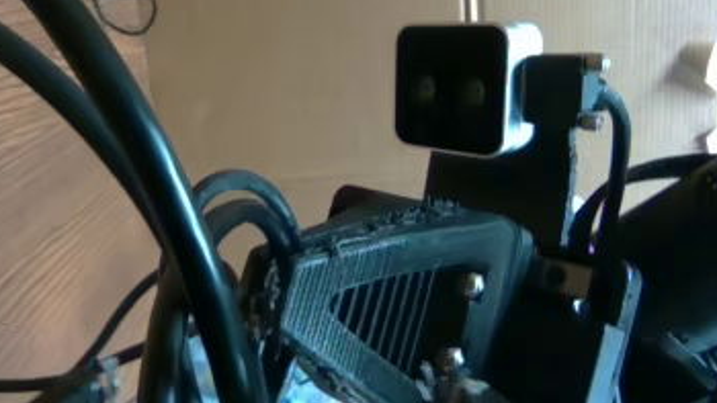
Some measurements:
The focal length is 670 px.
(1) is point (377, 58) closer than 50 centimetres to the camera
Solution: no
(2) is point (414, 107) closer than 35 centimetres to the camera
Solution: yes
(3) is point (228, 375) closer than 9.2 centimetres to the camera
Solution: no
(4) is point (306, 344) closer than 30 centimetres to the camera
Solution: yes
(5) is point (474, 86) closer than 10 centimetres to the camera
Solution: no
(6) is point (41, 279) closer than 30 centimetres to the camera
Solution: no
